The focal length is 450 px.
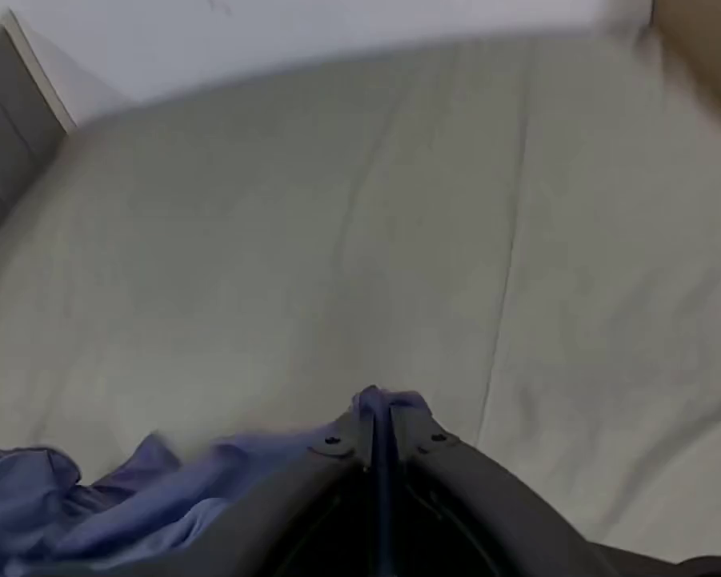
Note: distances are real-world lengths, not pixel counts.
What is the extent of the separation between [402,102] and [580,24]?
0.442 meters

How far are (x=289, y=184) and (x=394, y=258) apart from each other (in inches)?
9.20

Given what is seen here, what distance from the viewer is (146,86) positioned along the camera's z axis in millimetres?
1022

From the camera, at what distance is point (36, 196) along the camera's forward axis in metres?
0.898

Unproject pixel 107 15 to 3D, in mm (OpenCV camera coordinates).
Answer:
(-632, -631, 860)

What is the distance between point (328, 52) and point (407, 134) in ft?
1.318

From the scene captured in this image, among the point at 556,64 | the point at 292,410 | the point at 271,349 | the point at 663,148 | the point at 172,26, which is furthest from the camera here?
the point at 172,26

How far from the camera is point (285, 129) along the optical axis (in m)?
0.770

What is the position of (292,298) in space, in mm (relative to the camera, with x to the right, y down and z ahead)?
(-78, 13, 519)

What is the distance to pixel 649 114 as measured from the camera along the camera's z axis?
581mm

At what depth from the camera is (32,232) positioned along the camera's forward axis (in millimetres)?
788

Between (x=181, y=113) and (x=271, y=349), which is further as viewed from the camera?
(x=181, y=113)

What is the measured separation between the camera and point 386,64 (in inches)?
33.70

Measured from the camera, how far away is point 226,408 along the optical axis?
1.477ft

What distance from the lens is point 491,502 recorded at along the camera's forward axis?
2.81 inches

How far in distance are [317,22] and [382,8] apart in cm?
14.8

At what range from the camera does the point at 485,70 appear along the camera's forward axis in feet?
2.486

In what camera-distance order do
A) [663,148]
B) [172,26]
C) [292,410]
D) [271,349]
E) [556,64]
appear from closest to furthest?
[292,410]
[271,349]
[663,148]
[556,64]
[172,26]

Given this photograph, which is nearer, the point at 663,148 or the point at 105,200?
the point at 663,148

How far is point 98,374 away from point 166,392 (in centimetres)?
11.6

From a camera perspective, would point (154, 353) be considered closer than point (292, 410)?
No

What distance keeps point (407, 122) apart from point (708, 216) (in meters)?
0.470

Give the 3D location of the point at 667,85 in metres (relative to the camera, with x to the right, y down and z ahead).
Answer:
(0.539, -0.339, 0.618)
